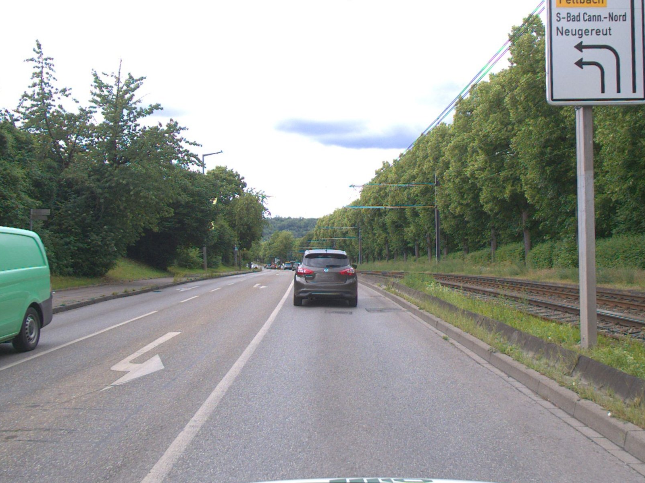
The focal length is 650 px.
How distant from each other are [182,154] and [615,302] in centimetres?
2131

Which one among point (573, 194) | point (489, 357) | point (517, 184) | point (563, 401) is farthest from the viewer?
point (517, 184)

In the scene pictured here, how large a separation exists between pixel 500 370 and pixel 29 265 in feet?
23.6

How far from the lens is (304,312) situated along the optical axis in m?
16.3

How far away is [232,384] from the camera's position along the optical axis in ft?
23.8

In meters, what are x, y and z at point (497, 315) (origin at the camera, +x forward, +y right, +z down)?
(11.10, 3.01, 1.22)

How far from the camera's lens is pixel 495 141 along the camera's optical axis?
3986 centimetres

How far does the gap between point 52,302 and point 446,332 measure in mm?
6951

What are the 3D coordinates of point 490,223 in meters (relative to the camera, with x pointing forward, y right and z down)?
(47.98, 12.54, -1.29)

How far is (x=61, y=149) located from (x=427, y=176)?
40630 mm

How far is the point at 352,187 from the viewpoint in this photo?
61.3 m

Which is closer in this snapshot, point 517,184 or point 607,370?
point 607,370

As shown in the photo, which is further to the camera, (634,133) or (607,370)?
(634,133)

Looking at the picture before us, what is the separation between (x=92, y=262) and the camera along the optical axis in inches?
1204

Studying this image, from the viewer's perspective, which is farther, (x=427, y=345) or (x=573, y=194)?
(x=573, y=194)

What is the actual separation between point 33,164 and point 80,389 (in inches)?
921

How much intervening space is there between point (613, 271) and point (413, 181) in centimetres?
4671

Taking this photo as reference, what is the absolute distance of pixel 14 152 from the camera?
2670 cm

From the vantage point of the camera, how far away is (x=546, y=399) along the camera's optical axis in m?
6.67

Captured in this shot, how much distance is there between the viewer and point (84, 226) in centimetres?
3091

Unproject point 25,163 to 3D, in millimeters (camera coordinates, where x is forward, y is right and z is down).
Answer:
(26839, -12037, -3023)

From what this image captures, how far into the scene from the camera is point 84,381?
24.4ft

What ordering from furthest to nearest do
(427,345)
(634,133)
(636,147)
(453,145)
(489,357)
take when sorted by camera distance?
1. (453,145)
2. (636,147)
3. (634,133)
4. (427,345)
5. (489,357)
